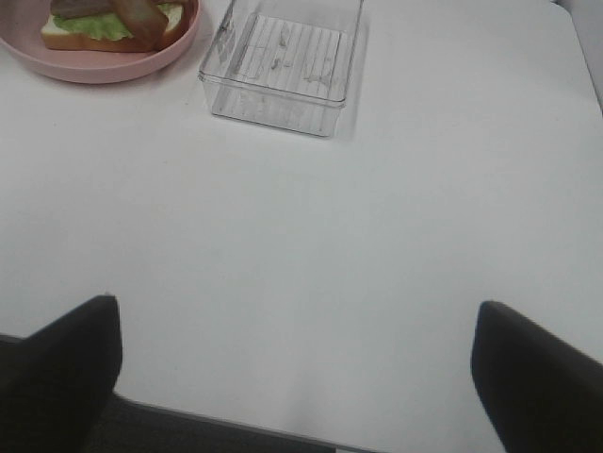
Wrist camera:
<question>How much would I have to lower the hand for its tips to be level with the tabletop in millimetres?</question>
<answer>around 210 mm</answer>
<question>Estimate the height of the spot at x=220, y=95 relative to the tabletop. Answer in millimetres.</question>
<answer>around 27 mm</answer>
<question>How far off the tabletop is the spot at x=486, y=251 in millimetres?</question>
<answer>around 0 mm</answer>
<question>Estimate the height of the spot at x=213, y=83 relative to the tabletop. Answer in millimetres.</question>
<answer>around 41 mm</answer>
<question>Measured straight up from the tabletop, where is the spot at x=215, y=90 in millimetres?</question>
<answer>around 33 mm</answer>
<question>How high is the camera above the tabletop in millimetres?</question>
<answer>around 327 mm</answer>
